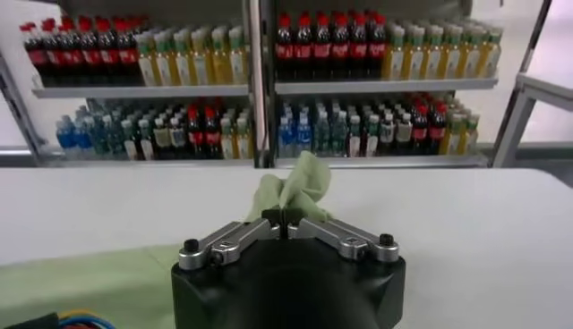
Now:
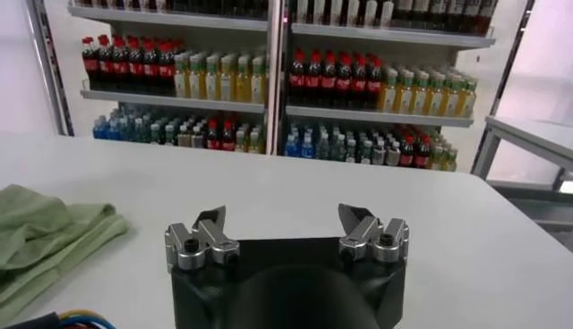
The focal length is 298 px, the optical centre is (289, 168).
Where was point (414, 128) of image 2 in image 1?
[425, 95]
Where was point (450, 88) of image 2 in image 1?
[469, 42]
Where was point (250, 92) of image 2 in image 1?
[230, 72]
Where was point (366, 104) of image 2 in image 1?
[369, 72]
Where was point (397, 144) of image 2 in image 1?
[408, 116]
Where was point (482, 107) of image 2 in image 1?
[508, 62]
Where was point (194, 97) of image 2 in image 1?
[166, 84]
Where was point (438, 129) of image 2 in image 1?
[452, 93]
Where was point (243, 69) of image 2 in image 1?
[219, 44]
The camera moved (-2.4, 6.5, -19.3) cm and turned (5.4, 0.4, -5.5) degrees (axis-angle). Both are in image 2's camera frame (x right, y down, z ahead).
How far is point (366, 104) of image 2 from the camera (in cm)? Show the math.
Match in image 1: (369, 72)
Lens distortion: small
Without the rotation = (369, 72) rotated by (-5.4, -0.4, 5.5) degrees = (372, 110)
Parallax in x = 372 - 366 = 6 px, too small to triangulate
Depth: about 141.8 cm
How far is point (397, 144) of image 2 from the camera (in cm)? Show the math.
Match in image 1: (408, 116)
Lens distortion: small
Without the rotation = (408, 116) rotated by (-5.4, -0.4, 5.5) degrees = (407, 156)
Parallax in y = 156 - 144 = 12 px
Pixels from centre = 156 - 168 = -12 px
Depth = (focal length * move down - pixels from centre * move ahead) / parallax = (298 * 6.5 - (-12) * (-19.3)) / 12 = (1937 - 231.6) / 12 = 1705.4 / 12 = 142.1 cm
